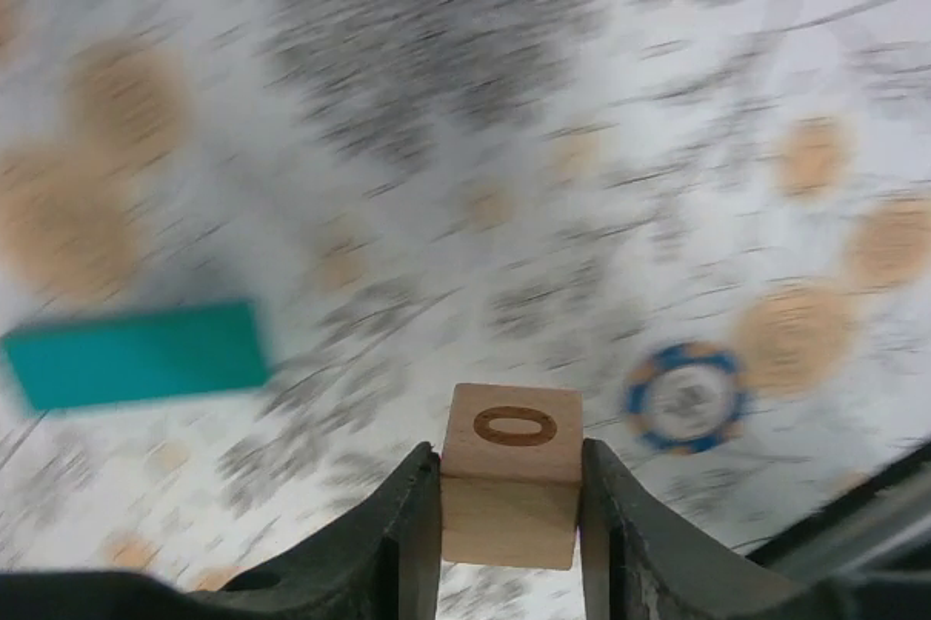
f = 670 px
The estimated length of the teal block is 7.4 centimeters.
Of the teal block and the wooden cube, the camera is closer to the wooden cube.
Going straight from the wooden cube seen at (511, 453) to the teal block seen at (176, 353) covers 11.3 centimeters.
